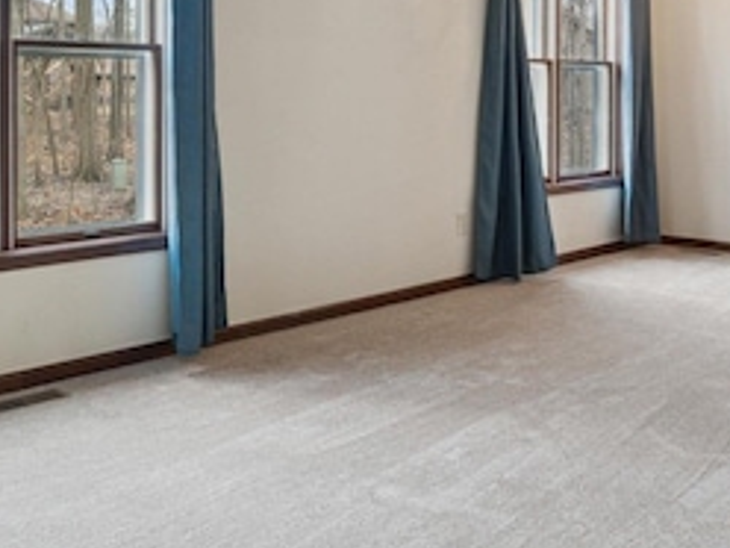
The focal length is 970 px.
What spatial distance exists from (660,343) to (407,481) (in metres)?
2.19

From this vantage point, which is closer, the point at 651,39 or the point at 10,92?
the point at 10,92

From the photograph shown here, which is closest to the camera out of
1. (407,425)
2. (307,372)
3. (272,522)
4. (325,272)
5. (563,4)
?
(272,522)

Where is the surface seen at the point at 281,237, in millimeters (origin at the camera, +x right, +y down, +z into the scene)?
(-440, -202, 5013)

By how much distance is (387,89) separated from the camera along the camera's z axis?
5.50m

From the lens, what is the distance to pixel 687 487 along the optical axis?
316cm

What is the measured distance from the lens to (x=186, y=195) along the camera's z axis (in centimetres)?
435

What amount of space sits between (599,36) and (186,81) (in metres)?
4.27

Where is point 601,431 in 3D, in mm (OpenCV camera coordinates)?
(840, 544, 3640)

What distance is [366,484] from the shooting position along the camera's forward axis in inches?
124

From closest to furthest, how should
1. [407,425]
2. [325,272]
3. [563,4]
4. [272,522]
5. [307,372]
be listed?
[272,522]
[407,425]
[307,372]
[325,272]
[563,4]

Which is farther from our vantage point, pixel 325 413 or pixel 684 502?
pixel 325 413

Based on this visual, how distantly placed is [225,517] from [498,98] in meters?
3.88

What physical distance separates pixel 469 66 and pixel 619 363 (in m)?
2.34

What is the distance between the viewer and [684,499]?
307 cm

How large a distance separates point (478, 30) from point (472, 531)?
13.1 ft

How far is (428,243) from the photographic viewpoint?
19.5 ft

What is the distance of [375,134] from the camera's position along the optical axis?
546 cm

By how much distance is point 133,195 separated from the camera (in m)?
4.46

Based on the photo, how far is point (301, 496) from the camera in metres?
3.05

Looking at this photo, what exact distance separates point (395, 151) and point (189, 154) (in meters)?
1.62

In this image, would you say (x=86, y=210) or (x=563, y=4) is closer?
(x=86, y=210)

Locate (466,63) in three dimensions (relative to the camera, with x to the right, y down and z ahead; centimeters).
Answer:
(64, -134, 603)
